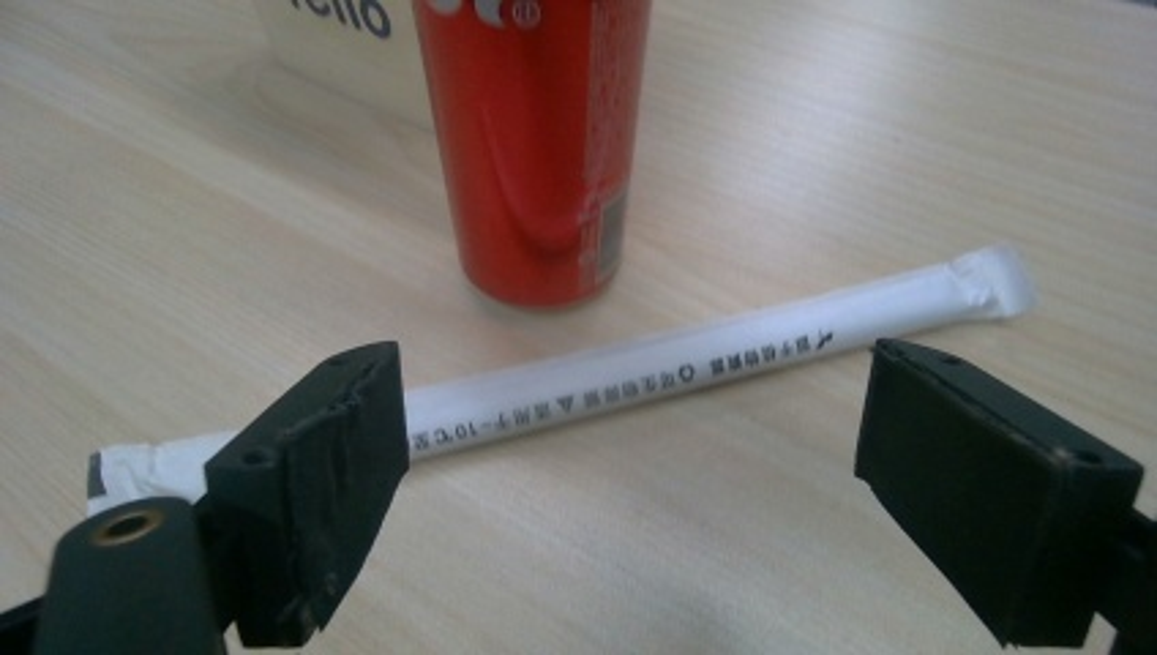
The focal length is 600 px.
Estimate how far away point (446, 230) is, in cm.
22.0
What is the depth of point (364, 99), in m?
0.263
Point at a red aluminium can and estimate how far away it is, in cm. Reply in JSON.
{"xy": [533, 61], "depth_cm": 12.8}
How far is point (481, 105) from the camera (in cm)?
13.8
